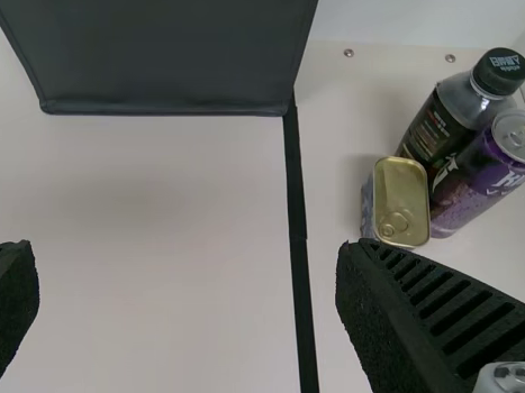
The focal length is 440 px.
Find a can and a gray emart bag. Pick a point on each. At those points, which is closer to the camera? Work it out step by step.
Can: pixel (482, 179), depth ≈ 37.7 cm
Gray emart bag: pixel (169, 51), depth ≈ 43.6 cm
Comparison: 37.7 < 43.6
Answer: can
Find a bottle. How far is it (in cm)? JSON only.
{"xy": [445, 124], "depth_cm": 41.3}
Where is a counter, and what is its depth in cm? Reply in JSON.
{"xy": [162, 291], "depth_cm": 44.2}
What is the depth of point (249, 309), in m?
0.438
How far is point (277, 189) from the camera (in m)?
0.497
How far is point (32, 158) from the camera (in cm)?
49.9
